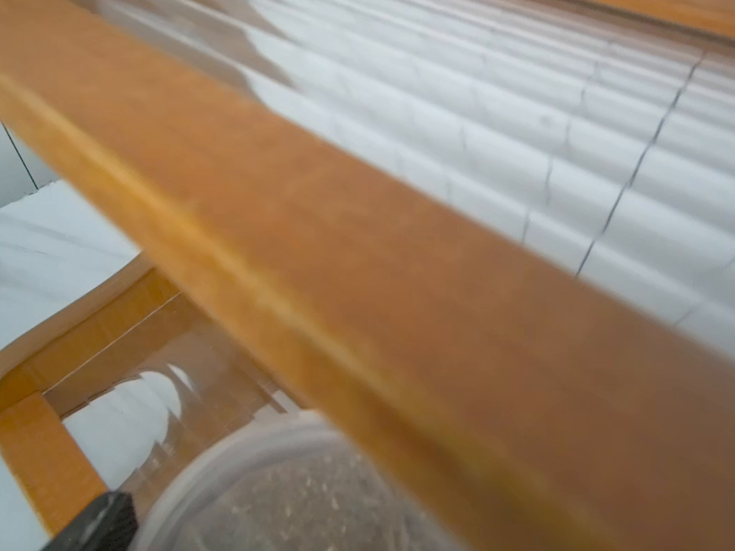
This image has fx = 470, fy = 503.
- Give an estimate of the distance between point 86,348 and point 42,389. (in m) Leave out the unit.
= 0.020
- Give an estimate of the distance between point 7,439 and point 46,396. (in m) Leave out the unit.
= 0.017
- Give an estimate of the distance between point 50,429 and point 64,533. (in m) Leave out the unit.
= 0.105
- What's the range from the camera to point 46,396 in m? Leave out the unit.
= 0.169
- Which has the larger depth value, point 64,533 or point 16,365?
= point 16,365
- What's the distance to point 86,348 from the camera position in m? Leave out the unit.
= 0.176
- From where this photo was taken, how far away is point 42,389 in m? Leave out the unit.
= 0.170
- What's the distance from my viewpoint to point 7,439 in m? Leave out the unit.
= 0.157
